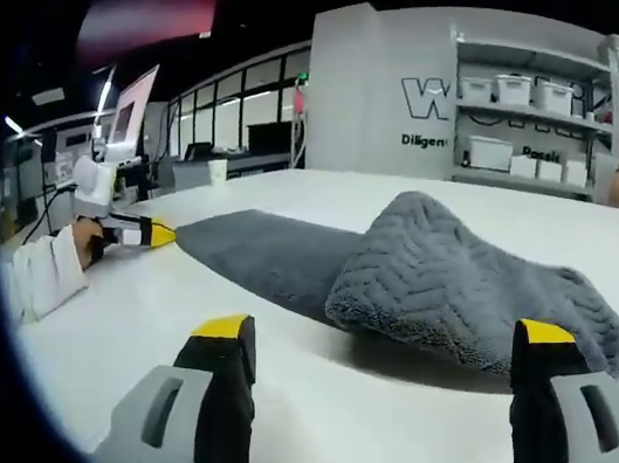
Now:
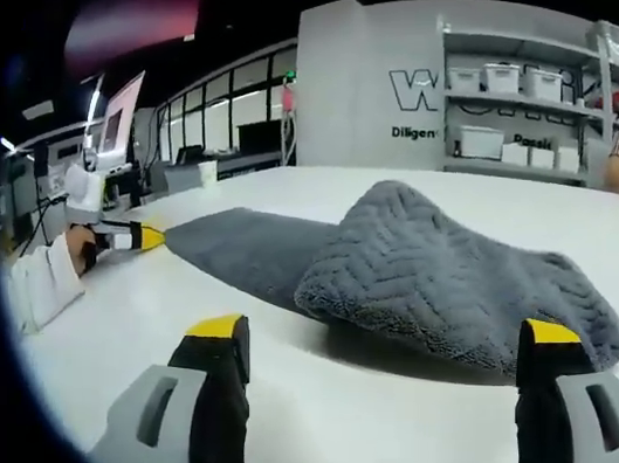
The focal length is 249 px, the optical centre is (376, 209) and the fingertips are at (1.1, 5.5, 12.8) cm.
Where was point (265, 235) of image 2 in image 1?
[284, 240]
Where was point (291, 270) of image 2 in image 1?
[314, 278]
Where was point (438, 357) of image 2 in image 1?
[466, 367]
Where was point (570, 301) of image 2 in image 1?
[584, 314]
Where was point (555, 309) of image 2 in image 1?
[570, 322]
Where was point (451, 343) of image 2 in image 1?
[481, 354]
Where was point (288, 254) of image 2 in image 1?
[309, 261]
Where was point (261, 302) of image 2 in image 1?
[282, 309]
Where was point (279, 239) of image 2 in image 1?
[298, 244]
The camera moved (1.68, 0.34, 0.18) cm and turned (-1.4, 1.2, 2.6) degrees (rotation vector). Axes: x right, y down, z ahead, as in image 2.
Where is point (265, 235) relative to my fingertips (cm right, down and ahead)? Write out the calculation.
Same point in image 1: (284, 240)
Lens distortion: too large to triangulate
Depth: about 30.7 cm
Right of the camera: about -15.0 cm
Down from the camera: about 3.5 cm
Offset = (right, down, depth) - fingertips = (-15.0, 3.5, 30.7) - (1.1, 5.5, 12.8) = (-16.1, -2.0, 17.9) cm
Is that point where the fingertips would close? no
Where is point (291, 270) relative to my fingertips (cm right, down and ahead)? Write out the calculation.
Same point in image 1: (314, 278)
Lens distortion: too large to triangulate
Depth: about 23.1 cm
Right of the camera: about -8.4 cm
Down from the camera: about 6.1 cm
Offset = (right, down, depth) - fingertips = (-8.4, 6.1, 23.1) - (1.1, 5.5, 12.8) = (-9.5, 0.6, 10.3) cm
Is that point where the fingertips would close? no
